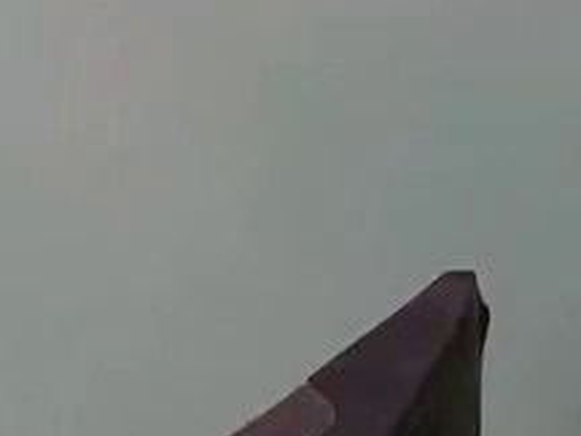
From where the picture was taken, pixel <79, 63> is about 225 mm away.
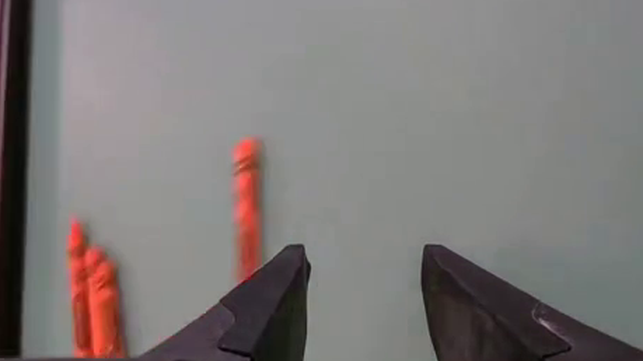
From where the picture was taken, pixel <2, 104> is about 283 mm away.
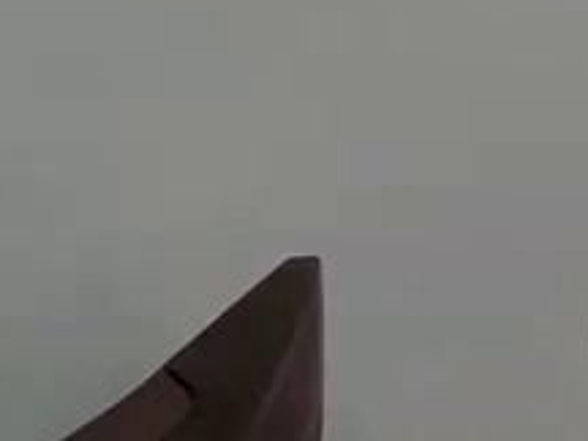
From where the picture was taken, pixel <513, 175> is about 175 mm away.
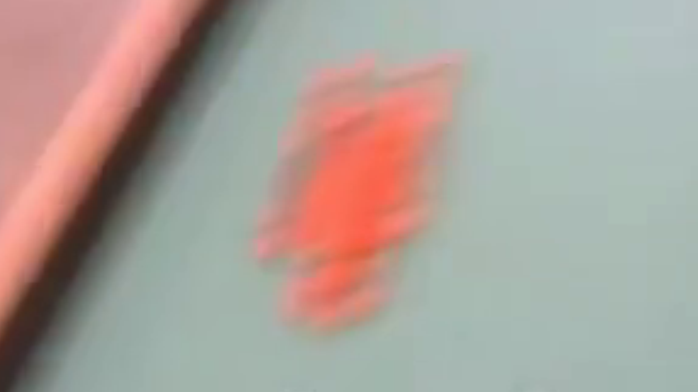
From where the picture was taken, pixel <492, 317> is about 256 mm away.
